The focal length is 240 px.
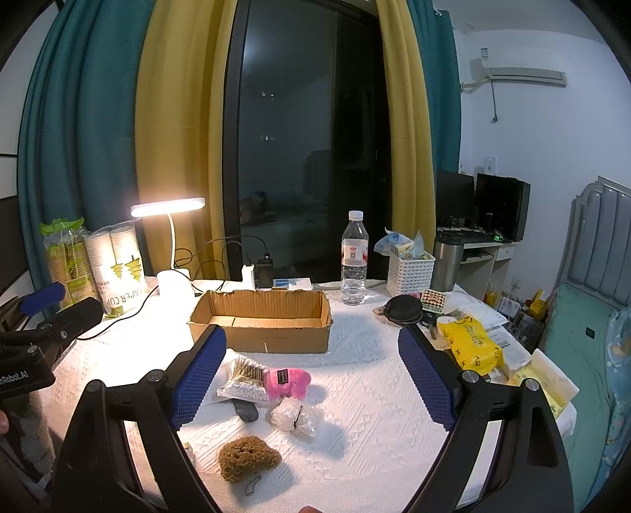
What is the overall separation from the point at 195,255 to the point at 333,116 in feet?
2.836

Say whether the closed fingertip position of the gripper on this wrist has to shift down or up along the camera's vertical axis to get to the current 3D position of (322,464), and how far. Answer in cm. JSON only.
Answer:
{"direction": "down", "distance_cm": 21.6}

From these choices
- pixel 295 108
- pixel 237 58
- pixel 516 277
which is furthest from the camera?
pixel 516 277

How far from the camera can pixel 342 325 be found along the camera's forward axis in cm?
51.2

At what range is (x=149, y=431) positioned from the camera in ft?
0.145

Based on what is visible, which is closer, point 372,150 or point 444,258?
point 444,258

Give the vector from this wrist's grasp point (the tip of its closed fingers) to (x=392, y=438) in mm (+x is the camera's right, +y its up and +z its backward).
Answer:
(107, -205, -118)

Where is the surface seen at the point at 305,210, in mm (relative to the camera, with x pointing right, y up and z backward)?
(-31, 212, -1082)

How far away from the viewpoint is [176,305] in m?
0.541

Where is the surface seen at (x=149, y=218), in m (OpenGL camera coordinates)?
(-0.516, 0.126, -0.642)

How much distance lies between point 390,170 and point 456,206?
0.796 m

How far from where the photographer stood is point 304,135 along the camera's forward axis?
0.982 metres

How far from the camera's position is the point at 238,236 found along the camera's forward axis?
0.930 metres

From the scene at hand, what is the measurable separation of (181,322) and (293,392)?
32.7 centimetres

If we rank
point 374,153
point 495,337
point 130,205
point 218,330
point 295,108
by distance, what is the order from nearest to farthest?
point 218,330
point 495,337
point 130,205
point 295,108
point 374,153

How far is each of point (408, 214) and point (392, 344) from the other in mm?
796

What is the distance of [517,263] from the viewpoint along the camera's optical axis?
1.487m

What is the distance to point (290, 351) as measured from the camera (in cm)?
42.2

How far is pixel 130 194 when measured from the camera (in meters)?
0.610

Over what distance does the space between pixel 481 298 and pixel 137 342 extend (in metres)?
1.948

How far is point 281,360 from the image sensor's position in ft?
1.334

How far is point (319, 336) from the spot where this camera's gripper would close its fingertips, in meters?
0.294

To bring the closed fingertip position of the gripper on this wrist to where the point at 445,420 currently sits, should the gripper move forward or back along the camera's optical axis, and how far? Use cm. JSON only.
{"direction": "back", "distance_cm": 6.9}

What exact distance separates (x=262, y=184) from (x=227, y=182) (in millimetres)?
150

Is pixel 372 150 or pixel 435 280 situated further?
pixel 372 150

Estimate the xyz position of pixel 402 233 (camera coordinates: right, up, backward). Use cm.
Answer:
(43.4, 11.8, -110.9)

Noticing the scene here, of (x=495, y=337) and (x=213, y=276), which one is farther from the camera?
(x=213, y=276)
